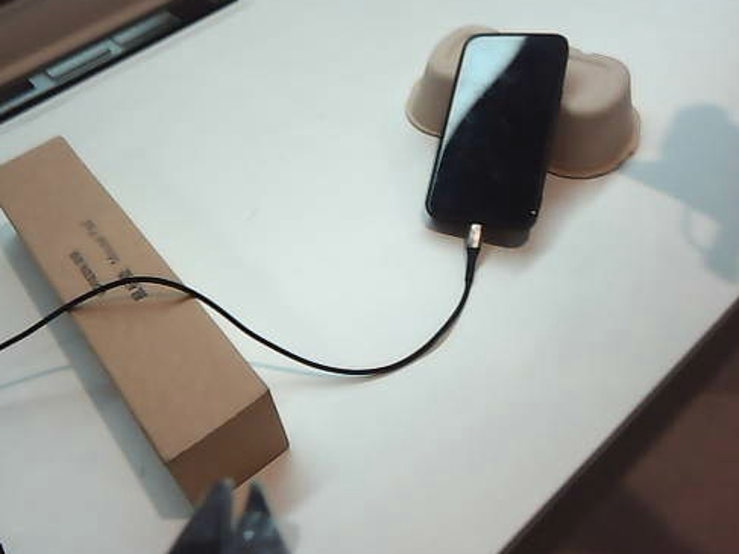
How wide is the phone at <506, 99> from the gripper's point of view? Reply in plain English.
To fit around the phone at <506, 99>, the fingers should spread 7.8cm.
